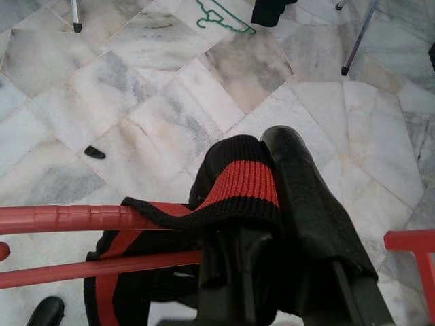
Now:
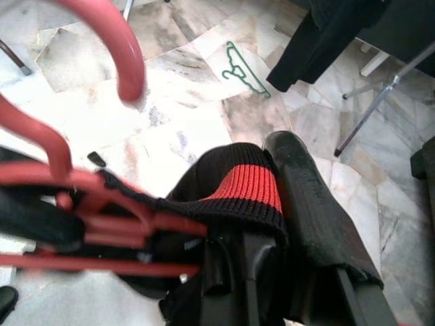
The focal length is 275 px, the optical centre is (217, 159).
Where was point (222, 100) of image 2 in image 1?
[205, 53]
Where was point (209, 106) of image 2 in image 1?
[192, 63]
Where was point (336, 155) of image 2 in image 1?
[344, 73]
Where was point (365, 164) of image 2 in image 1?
[378, 74]
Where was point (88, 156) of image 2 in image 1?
[85, 152]
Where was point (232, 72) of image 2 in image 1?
[207, 18]
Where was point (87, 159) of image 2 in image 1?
[85, 155]
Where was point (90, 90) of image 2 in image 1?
[65, 85]
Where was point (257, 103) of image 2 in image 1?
[244, 44]
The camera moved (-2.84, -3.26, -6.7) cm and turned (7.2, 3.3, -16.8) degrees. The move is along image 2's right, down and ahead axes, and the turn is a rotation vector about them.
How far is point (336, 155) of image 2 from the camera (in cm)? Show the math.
Match in image 1: (344, 73)
Lens distortion: small
Without the rotation = (344, 73) rotated by (-7.2, -3.3, 16.8) degrees = (336, 147)
Shift in y = 147 - 155 = -8 px, too small to triangulate
Depth by eye: about 121.6 cm
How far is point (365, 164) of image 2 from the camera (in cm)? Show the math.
Match in image 1: (378, 74)
Lens distortion: small
Without the rotation = (378, 74) rotated by (-7.2, -3.3, 16.8) degrees = (366, 157)
Shift in y = 157 - 164 = -7 px, too small to triangulate
Depth by eye: about 124.8 cm
